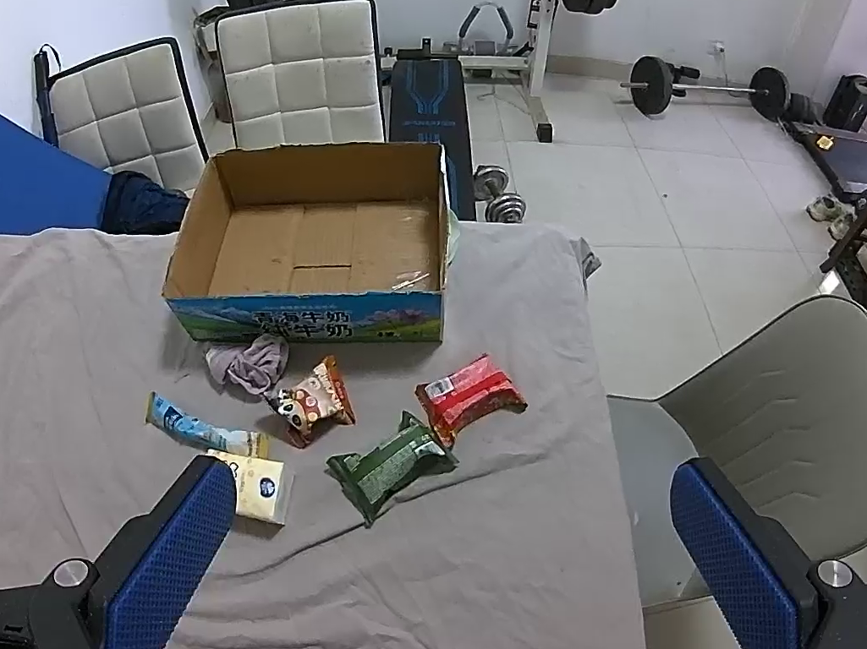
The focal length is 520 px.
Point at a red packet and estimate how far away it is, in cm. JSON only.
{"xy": [470, 392], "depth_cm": 57.8}
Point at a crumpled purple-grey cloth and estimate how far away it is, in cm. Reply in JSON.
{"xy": [248, 362], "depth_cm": 57.1}
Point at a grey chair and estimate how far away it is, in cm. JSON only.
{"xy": [786, 413], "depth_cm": 64.6}
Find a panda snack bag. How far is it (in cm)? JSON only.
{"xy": [312, 400], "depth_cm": 55.2}
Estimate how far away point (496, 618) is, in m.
0.442
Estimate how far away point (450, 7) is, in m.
1.966
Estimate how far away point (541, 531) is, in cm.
49.8
